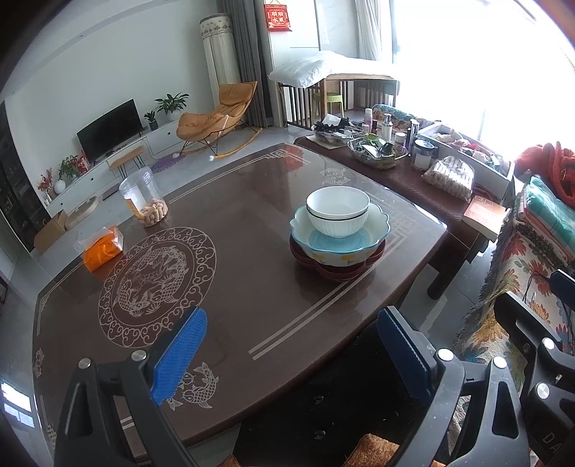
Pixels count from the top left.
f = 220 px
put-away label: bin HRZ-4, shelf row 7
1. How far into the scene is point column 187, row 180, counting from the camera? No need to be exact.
Estimated at 1.72 metres.
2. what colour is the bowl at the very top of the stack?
the top bowl is white.
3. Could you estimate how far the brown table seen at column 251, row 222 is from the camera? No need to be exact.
0.54 metres or so.
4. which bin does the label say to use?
bin HRZ-4
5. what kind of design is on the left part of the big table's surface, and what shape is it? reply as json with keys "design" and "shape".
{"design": "ornate line pattern", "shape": "round"}
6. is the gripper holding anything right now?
no, the gripper isn't holding anything.
